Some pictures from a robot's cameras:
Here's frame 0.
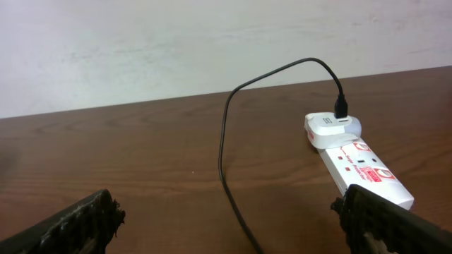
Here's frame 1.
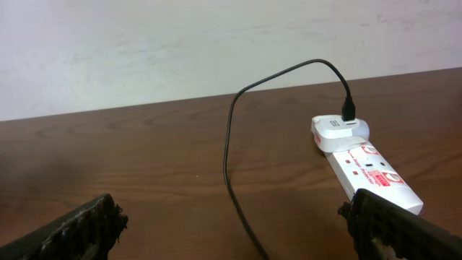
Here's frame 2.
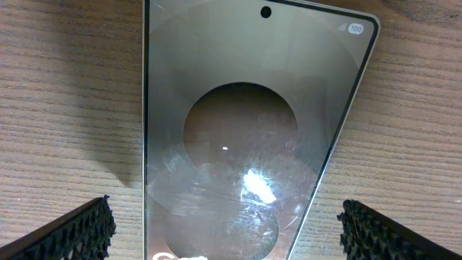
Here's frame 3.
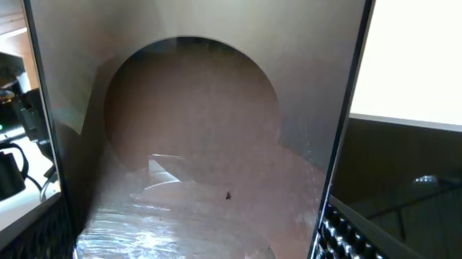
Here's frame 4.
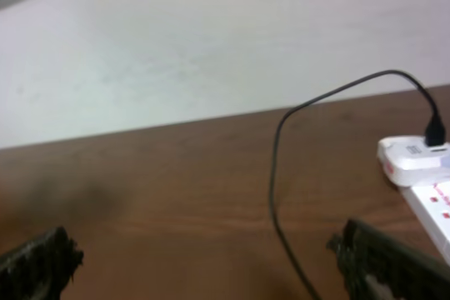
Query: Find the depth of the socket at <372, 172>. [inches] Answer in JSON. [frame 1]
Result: {"answer_in": 11}
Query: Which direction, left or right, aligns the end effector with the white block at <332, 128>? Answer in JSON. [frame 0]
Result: {"answer": "right"}
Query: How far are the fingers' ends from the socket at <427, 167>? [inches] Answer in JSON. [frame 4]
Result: {"answer_in": 12}
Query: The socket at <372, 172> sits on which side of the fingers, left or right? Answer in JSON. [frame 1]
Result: {"answer": "right"}
